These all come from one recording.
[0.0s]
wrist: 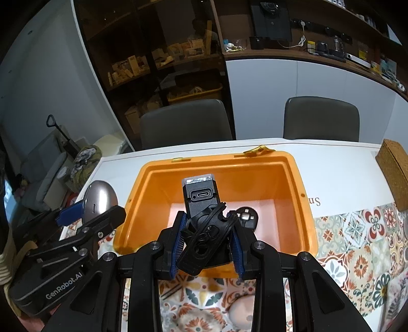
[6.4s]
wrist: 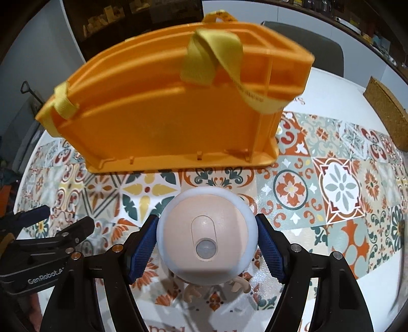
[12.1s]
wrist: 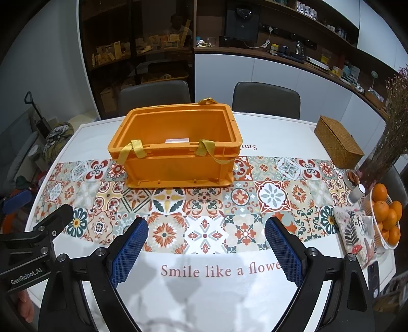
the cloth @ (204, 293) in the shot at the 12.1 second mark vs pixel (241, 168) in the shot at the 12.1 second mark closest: The cloth @ (204, 293) in the shot at the 12.1 second mark
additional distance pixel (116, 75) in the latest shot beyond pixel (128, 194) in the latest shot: 70.5 cm
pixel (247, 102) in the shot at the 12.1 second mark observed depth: 65.8 cm
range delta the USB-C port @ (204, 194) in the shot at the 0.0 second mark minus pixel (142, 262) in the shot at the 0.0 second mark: 5.5 cm
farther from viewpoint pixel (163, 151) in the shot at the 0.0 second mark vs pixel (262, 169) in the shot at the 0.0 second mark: Pixel (163, 151) in the shot at the 0.0 second mark
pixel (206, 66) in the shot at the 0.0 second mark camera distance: 107.9 cm
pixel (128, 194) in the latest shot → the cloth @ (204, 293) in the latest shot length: 31.0 cm
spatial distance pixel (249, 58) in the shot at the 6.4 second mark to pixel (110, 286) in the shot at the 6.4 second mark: 14.0 cm
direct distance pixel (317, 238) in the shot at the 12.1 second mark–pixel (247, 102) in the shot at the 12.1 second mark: 62.4 cm
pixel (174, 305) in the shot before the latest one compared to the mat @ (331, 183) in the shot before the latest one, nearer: Pixel (174, 305) in the shot before the latest one
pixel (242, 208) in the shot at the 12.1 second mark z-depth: 37.6 cm
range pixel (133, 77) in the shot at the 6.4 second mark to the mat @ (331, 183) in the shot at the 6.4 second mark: 25.6 cm
